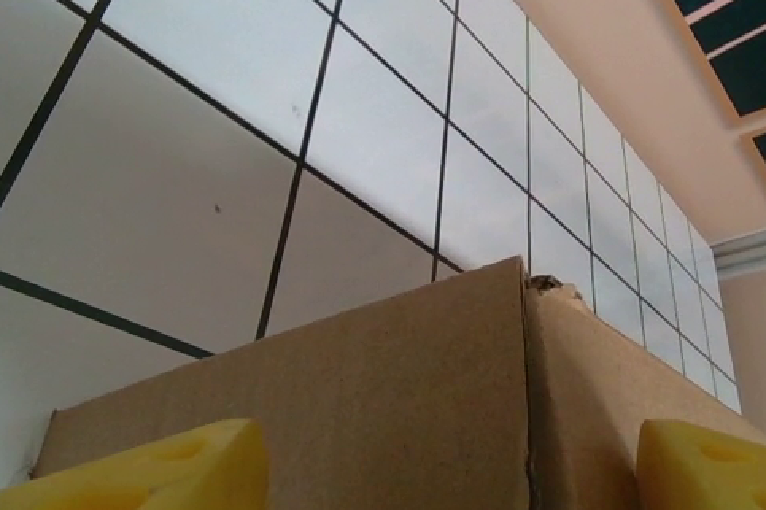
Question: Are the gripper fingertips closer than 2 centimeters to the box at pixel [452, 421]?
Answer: yes

